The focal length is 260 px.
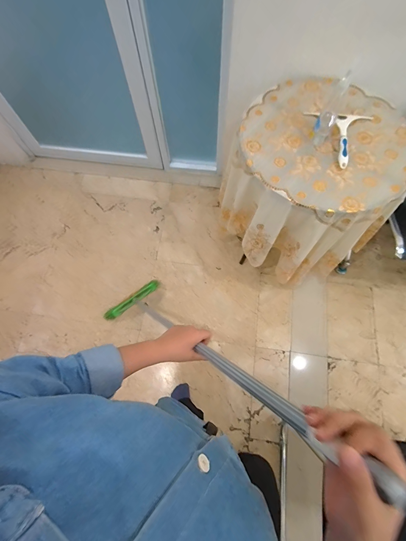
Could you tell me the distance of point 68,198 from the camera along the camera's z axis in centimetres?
167.1

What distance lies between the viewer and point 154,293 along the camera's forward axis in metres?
1.410

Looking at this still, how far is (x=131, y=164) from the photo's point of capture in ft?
5.664

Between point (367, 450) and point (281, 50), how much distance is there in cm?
118.9

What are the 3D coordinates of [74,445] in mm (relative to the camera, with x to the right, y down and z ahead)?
(-103, 140, 208)

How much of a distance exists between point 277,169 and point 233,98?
0.474 m

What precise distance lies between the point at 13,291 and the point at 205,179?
51.56 inches

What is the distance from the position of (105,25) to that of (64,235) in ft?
3.626

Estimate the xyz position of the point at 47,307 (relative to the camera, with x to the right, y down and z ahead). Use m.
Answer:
(-0.863, 0.204, 1.440)

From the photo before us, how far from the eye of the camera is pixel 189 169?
171.7cm

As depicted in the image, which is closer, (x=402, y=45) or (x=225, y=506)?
(x=225, y=506)

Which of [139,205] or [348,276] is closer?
[348,276]

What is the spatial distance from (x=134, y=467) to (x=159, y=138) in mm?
1657

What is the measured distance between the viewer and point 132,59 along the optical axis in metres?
1.154

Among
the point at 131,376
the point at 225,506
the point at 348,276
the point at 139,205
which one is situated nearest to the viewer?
the point at 225,506

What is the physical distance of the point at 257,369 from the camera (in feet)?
4.103

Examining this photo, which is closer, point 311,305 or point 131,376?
point 131,376

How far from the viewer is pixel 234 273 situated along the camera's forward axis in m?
1.448

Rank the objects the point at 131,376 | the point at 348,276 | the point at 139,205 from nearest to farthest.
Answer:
the point at 131,376, the point at 348,276, the point at 139,205

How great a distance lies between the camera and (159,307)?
4.531 ft

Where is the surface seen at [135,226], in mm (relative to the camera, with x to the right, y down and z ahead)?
(-413, -272, 1594)

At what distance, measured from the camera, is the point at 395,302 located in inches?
54.05

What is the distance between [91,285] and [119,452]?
4.412ft
